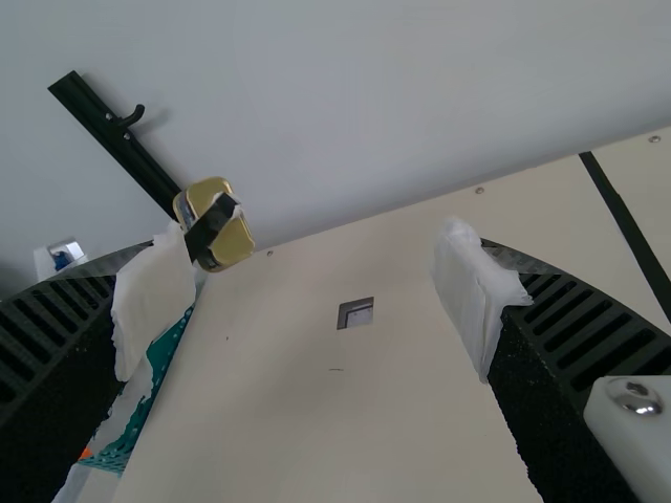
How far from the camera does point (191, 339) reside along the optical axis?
0.817m

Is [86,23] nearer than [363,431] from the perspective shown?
No

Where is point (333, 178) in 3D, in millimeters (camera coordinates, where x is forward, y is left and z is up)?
(815, 5, 143)

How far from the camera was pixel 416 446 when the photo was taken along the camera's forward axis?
479 millimetres

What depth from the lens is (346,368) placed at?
59.9 centimetres

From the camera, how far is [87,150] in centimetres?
82.2

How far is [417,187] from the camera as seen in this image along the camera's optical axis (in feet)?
2.640

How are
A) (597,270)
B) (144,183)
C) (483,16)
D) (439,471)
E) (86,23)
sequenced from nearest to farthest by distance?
1. (439,471)
2. (597,270)
3. (483,16)
4. (86,23)
5. (144,183)

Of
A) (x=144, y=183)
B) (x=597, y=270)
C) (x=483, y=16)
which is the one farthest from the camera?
(x=144, y=183)

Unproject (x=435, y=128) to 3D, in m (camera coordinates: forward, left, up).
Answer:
(0.717, -0.173, 0.214)

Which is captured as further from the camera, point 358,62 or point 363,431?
point 358,62

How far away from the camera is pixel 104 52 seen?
2.243ft

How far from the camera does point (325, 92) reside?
2.282ft

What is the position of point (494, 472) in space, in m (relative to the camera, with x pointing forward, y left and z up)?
(0.425, -0.164, -0.231)

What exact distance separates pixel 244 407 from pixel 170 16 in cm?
62.0

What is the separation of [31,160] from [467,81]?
2.867 feet

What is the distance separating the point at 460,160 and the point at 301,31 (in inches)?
13.91

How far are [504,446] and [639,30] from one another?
0.600 meters

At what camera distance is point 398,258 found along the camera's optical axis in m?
0.696

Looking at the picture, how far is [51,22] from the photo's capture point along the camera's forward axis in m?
0.657

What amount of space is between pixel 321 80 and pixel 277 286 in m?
0.382

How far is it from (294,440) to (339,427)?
69 mm

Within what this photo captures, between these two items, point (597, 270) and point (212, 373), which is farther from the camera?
point (212, 373)
